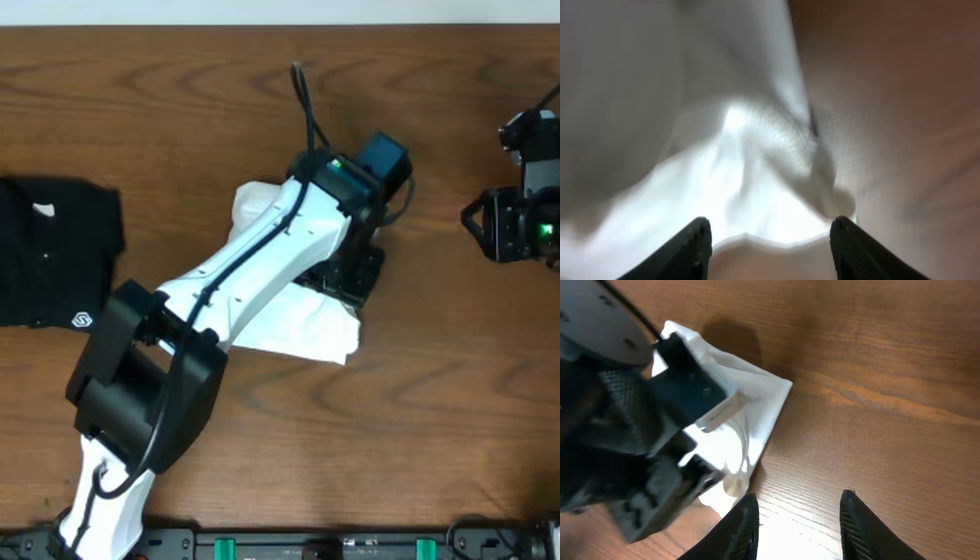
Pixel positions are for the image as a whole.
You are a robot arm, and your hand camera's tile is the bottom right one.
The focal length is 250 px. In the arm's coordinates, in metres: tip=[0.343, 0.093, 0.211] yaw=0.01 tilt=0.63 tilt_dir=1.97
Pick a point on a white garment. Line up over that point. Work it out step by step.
White garment: at (758, 397)
Going straight down, the gripper lands at: (846, 474)
Error right in the picture ≈ -0.117 m
Error up in the picture ≈ 0.101 m
Picture right, in the arm's axes = (cos(yaw), sin(yaw)) = (cos(0.01), sin(0.01)) = (1.000, 0.010)
Picture up, in the arm's axes = (-sin(yaw), cos(yaw)) = (-0.010, 1.000)
Move = error right * picture right + error up * picture up = -0.117 * (1.000, 0.010) + 0.101 * (-0.010, 1.000) = (-0.118, 0.100) m
Target = tip + move = (0.343, 0.093) + (-0.118, 0.100) = (0.225, 0.193) m
Distance to move = sqrt((-0.118)^2 + 0.100^2) = 0.155 m
Lined up to begin with (within 0.02 m)? 0.155 >= 0.02, so no
